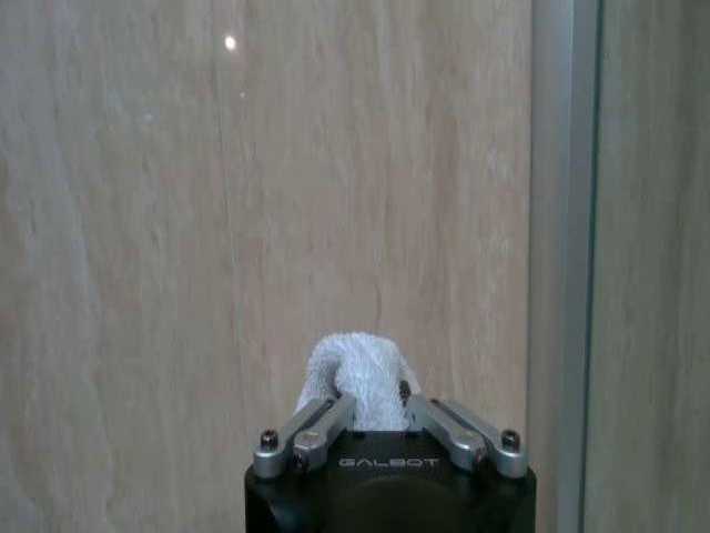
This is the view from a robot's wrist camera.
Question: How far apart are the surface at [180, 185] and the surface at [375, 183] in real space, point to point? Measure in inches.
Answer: 5.4

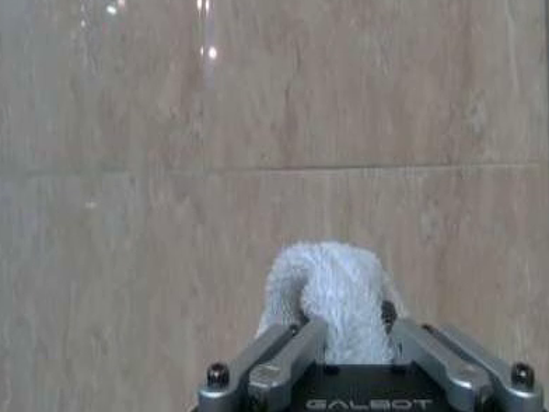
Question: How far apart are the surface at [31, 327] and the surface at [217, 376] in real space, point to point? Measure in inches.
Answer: 8.5

